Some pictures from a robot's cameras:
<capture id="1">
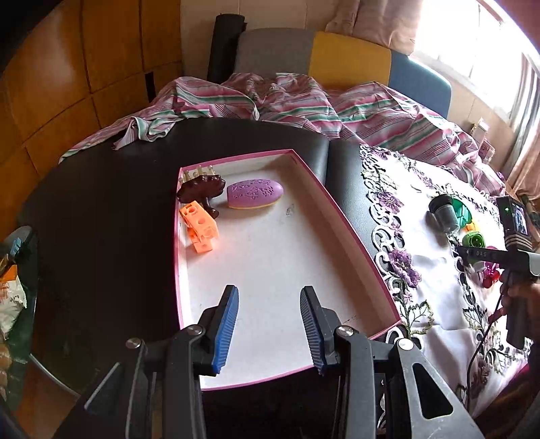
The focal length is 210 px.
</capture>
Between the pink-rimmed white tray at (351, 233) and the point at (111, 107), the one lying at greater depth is the point at (111, 107).
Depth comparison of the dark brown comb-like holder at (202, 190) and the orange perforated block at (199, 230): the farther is the dark brown comb-like holder.
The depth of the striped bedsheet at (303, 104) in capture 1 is 58.2 centimeters.
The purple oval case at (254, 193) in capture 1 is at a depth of 26.2 centimeters.
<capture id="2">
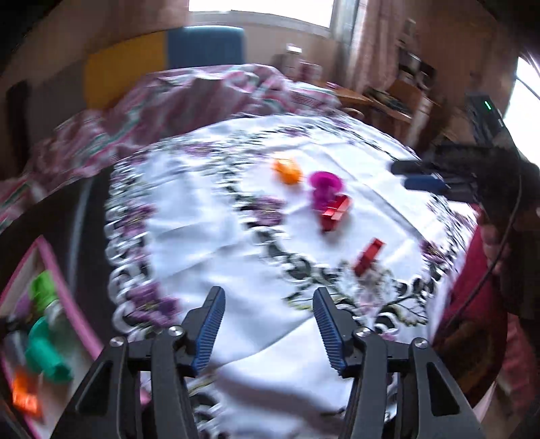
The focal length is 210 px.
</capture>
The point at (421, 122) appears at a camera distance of 146.6 centimeters.
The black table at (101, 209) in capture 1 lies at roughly 28.2 centimeters from the camera.
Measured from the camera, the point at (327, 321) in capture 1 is 8.5 centimeters away.
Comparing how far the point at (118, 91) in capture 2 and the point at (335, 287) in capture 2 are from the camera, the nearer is the point at (335, 287) in capture 2.
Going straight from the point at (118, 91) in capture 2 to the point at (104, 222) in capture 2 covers 75.0 centimeters.
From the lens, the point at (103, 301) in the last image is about 17.0 centimeters away.
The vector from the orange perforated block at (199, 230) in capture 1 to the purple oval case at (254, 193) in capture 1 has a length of 10.5 centimeters.
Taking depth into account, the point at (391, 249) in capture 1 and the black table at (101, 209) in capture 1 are 47.6 centimeters apart.
